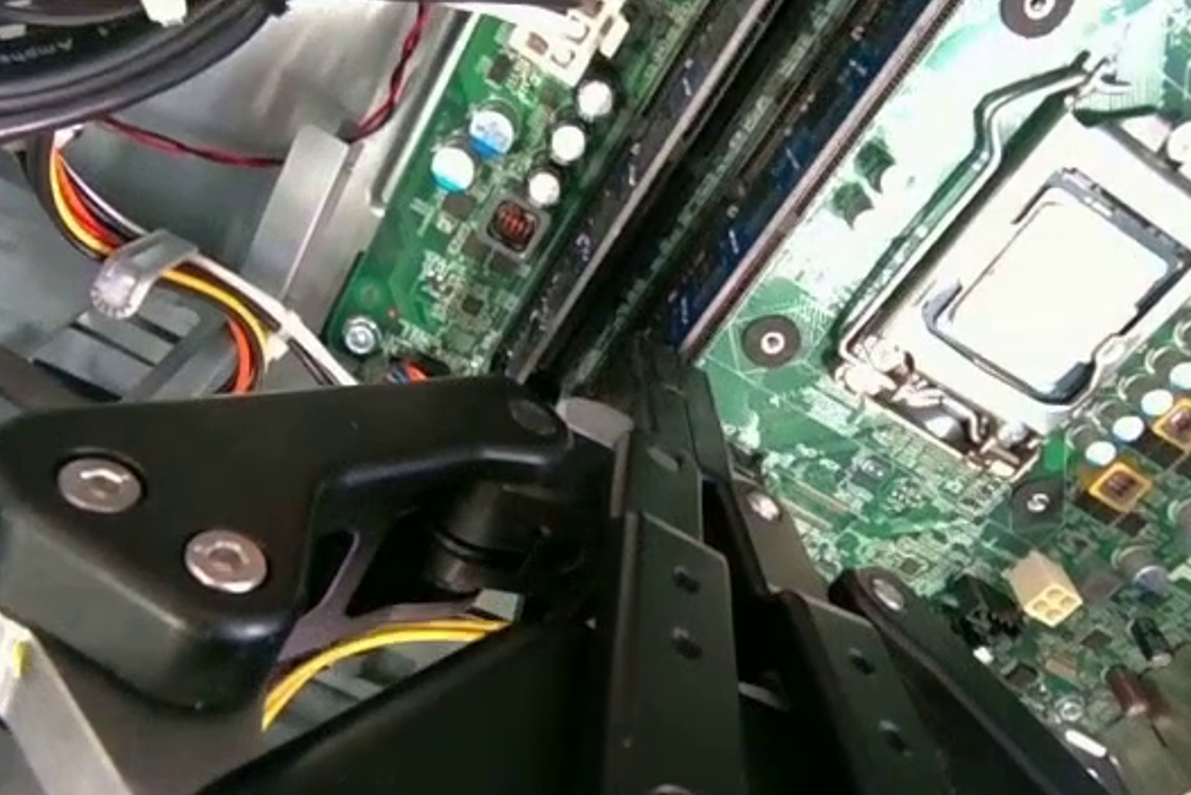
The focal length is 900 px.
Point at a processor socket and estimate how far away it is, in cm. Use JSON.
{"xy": [1074, 248], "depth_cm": 16.8}
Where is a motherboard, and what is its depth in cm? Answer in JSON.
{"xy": [997, 304], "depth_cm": 17.4}
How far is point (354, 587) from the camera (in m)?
0.104
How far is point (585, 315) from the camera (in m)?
0.179
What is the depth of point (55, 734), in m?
0.071
